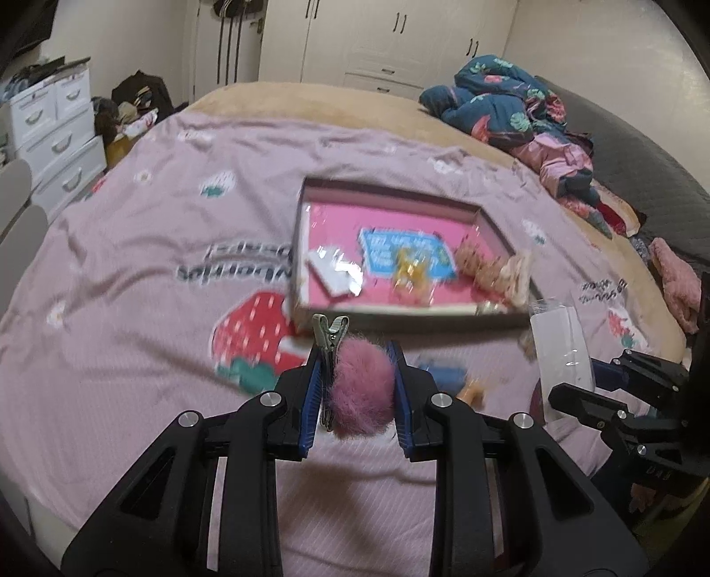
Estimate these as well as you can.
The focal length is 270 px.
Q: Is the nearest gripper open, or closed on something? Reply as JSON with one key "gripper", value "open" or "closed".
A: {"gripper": "closed"}
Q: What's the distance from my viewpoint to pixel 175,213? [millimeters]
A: 296
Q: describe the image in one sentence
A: A black gripper holds a pink fluffy ball with a metal clip over a bed, where an open box with a pink bottom holds several small items, while another gripper on the right holds a whitish, see-through item.
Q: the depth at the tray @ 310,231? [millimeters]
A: 337
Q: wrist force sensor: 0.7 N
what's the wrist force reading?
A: 0.7 N
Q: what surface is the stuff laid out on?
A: a bed with a pinkish sheet
